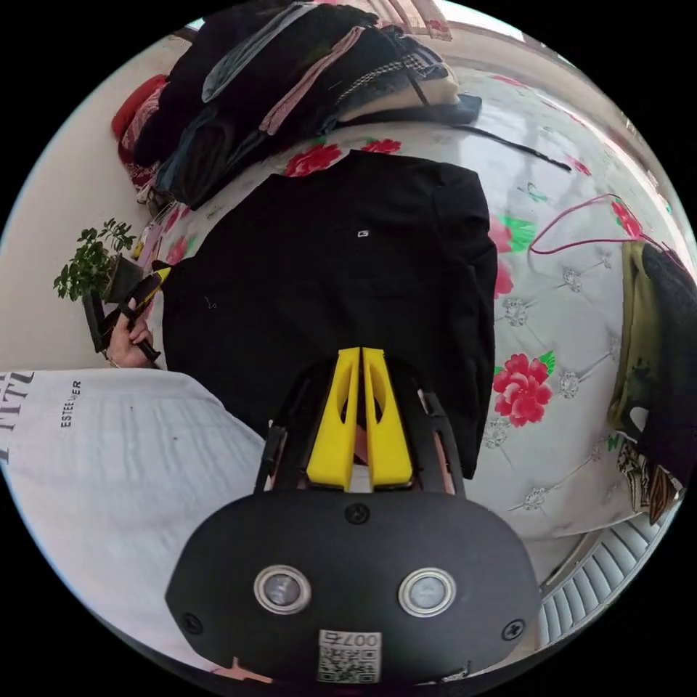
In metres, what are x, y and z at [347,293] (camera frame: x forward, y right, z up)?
(0.247, -0.005, 0.078)

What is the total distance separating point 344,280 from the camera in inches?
9.87

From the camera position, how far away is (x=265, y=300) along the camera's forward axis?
0.29 metres

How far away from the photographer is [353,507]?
47mm

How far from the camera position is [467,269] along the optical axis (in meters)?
0.18

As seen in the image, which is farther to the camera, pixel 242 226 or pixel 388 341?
pixel 242 226

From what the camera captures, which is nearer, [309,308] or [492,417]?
[492,417]

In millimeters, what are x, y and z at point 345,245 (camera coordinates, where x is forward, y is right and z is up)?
(258, -8, 152)

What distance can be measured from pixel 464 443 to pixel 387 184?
35.4cm

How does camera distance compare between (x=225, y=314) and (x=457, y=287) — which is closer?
(x=457, y=287)

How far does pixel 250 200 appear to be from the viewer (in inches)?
13.25

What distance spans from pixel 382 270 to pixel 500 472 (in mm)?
274

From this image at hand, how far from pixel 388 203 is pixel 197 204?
648 mm

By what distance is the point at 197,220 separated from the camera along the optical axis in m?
0.45

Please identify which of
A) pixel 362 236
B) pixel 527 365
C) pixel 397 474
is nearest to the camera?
pixel 397 474

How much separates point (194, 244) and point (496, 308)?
69.0 cm

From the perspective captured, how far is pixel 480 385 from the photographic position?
7.41 inches

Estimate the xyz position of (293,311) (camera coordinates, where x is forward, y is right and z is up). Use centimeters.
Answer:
(27.0, -7.9, 6.3)

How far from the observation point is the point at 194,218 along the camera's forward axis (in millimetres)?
457

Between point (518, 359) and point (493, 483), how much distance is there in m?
0.14

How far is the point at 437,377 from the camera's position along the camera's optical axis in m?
0.20

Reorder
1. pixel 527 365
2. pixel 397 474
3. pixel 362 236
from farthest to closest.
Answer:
pixel 362 236
pixel 527 365
pixel 397 474

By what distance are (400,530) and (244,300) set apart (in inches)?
13.74
